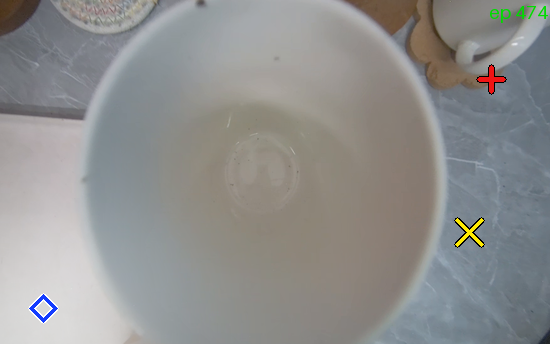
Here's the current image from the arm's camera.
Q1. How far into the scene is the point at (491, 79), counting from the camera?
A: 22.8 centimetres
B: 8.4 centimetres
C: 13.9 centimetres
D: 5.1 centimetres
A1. A

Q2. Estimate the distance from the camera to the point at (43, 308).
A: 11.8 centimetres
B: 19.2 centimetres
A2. B

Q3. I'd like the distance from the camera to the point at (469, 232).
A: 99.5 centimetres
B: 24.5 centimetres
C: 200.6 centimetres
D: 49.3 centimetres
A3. B

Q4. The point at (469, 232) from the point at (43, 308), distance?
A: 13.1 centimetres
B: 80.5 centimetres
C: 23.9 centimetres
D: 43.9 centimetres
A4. D

